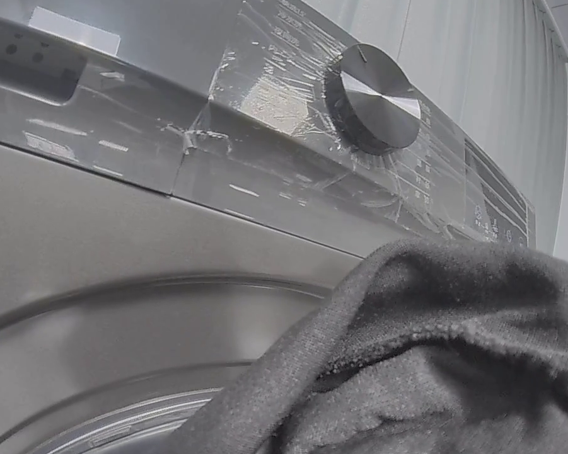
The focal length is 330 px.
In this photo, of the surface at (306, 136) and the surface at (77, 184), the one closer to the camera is the surface at (77, 184).
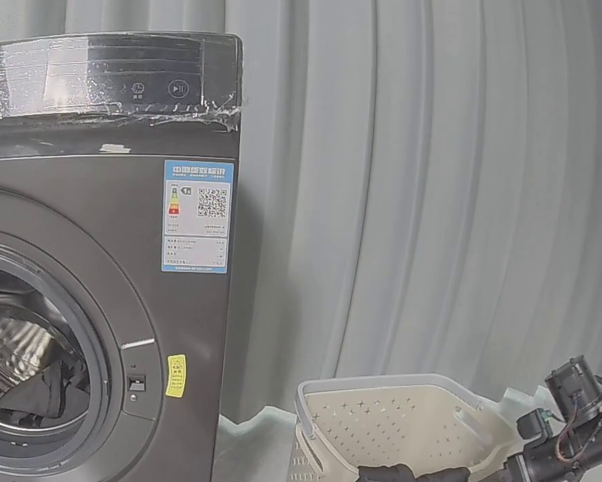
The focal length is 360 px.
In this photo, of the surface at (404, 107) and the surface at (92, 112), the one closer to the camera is the surface at (92, 112).
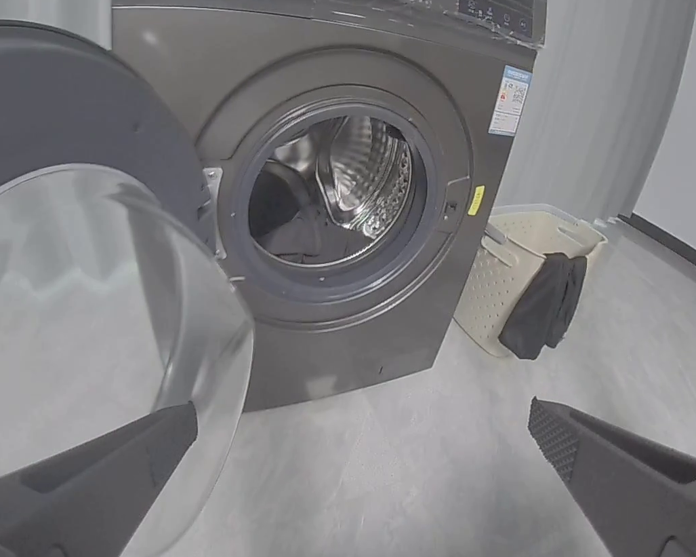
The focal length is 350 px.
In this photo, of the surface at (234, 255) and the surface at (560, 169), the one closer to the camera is the surface at (234, 255).
